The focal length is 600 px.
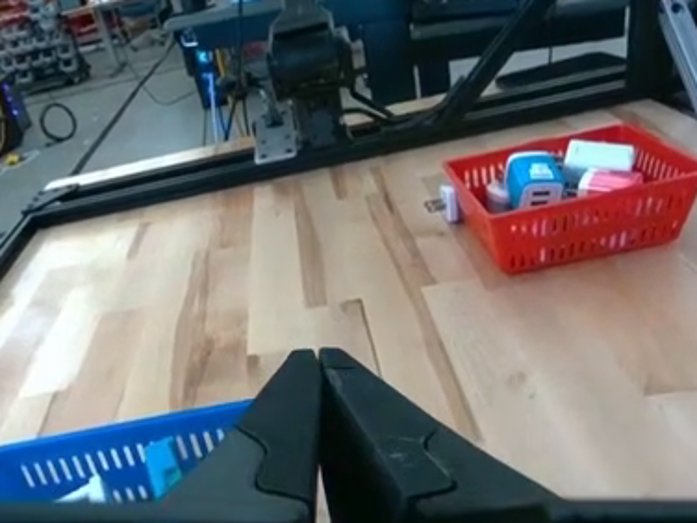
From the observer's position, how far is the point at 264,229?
585 millimetres

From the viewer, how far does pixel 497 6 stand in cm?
89.5

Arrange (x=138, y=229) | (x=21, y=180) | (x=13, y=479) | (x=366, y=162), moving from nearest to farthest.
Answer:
(x=13, y=479) < (x=138, y=229) < (x=366, y=162) < (x=21, y=180)

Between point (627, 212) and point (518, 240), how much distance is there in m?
0.074

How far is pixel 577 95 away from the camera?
0.708 m

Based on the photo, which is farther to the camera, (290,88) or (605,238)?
(290,88)

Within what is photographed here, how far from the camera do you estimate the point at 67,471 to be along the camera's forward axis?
0.292m

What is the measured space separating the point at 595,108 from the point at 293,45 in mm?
341

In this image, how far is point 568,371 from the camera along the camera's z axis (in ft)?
1.203

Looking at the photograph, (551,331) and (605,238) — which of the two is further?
(605,238)

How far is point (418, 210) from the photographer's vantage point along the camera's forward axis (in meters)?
0.568

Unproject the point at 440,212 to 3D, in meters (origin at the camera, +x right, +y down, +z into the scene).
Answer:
(0.079, -0.044, 0.556)

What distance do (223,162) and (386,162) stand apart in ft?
0.655

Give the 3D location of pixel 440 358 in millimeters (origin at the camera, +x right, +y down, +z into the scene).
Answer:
(56, 61, 390)

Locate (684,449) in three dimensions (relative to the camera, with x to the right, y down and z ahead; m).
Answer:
(0.160, 0.091, 0.311)

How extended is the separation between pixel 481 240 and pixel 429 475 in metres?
0.438

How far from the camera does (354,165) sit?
2.231 feet

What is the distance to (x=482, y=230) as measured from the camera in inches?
18.21

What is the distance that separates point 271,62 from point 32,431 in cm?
44.0

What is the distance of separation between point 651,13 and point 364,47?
430 mm

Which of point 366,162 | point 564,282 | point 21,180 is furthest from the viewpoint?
point 21,180

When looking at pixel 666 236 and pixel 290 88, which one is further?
pixel 290 88

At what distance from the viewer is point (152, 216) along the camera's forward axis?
2.153 ft
